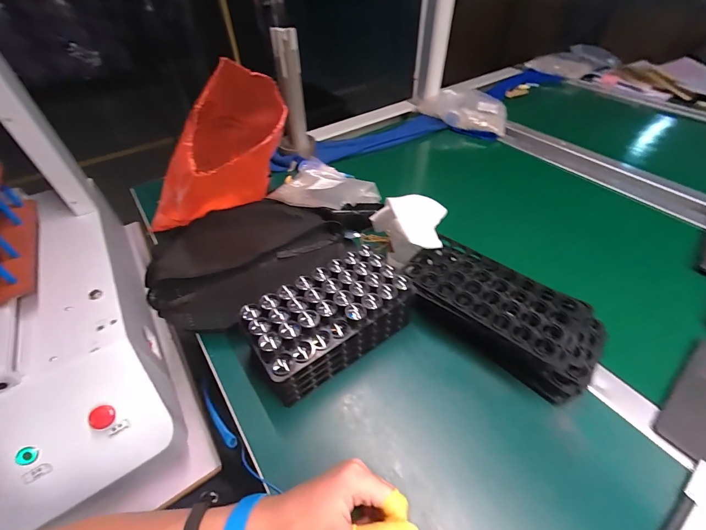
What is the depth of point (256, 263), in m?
0.494
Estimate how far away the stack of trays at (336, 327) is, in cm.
40.4
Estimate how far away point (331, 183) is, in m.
0.617
